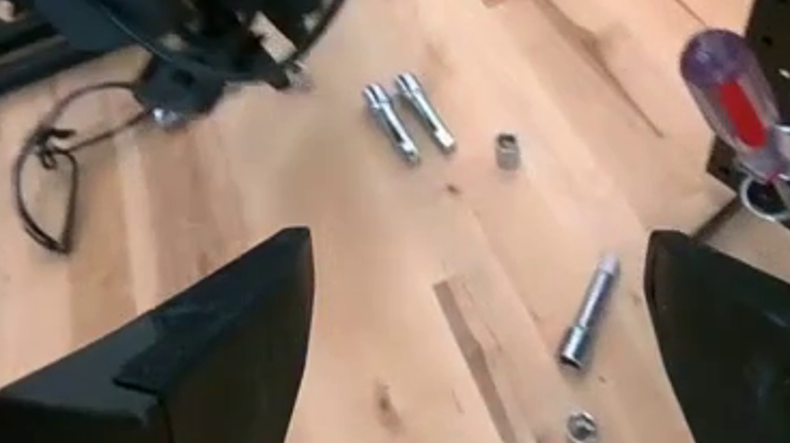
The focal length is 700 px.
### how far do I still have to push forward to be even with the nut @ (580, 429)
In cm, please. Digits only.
18

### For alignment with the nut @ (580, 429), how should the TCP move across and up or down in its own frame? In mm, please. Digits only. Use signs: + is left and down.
[-72, 210]

